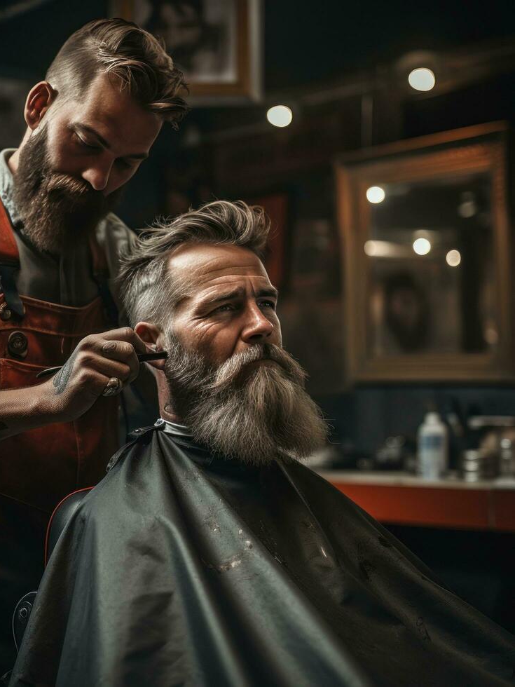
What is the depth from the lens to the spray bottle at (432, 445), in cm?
374.6
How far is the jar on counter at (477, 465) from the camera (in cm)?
360.4
